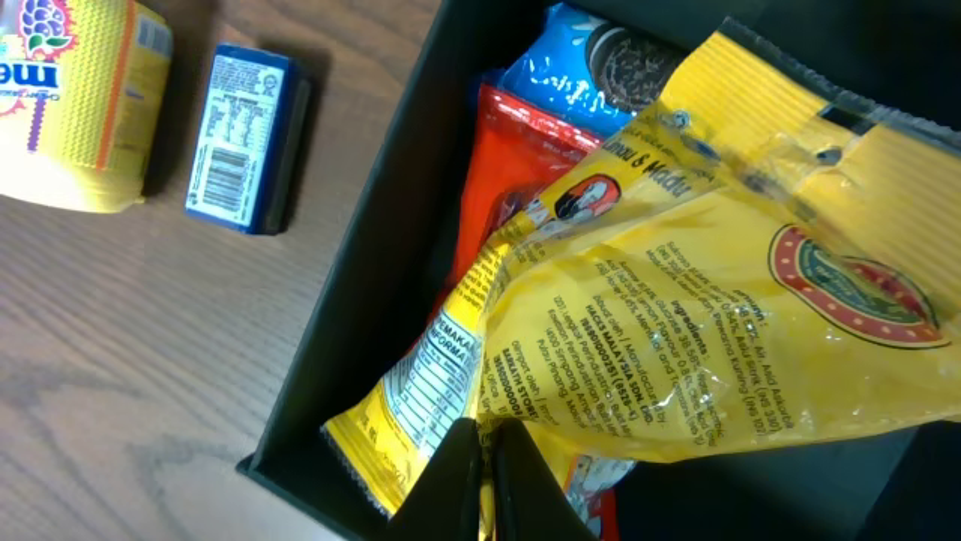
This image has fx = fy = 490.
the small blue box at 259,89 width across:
4cm
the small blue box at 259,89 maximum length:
8cm
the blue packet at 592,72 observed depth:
15cm
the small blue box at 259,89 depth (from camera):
20cm
